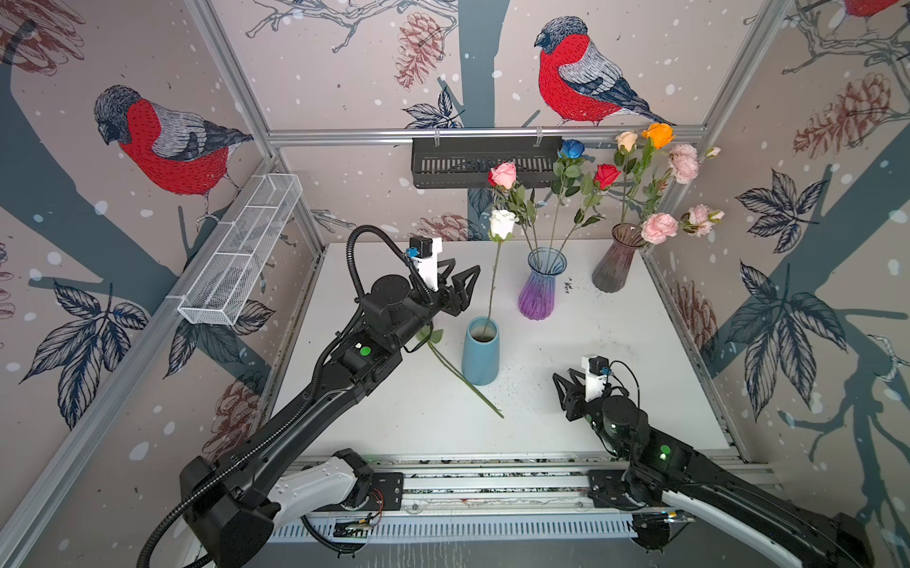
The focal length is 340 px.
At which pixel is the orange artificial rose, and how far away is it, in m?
(658, 135), 0.887 m
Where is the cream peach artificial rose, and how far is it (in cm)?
(626, 141), 90.2 cm
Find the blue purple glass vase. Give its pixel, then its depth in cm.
(537, 295), 109.8 cm
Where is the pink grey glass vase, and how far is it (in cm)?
(610, 273), 107.2 cm
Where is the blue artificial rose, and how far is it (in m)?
(567, 169), 0.853 m
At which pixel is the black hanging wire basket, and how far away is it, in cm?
(448, 162), 110.4 cm
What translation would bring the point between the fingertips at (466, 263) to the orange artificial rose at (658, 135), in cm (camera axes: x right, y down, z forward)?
49.5, -33.7, 21.9
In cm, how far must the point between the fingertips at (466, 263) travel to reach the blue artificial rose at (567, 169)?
39.2
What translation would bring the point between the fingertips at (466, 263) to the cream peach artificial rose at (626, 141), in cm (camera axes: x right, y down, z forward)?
42.0, -32.7, 23.4
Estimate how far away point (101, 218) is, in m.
0.55
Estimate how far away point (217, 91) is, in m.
0.81
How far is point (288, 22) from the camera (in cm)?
78.7
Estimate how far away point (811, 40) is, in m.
0.67
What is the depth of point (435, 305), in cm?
58.8
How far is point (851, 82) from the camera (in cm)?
59.3
